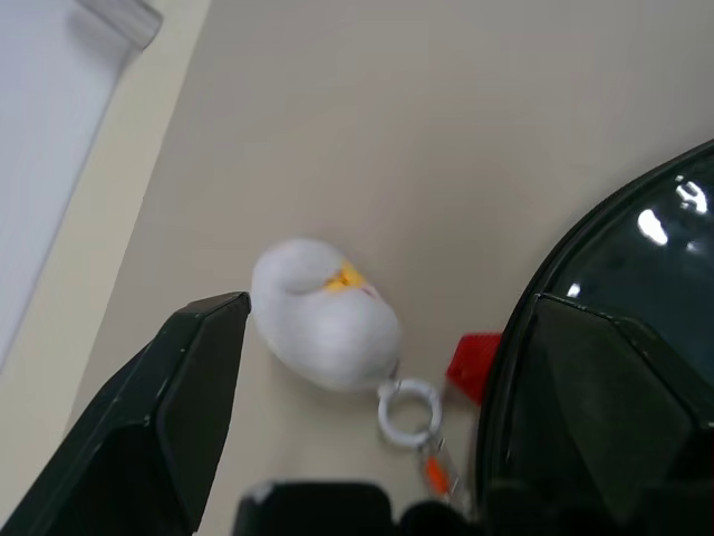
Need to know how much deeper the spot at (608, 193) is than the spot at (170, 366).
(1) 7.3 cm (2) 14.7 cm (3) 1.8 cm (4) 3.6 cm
1
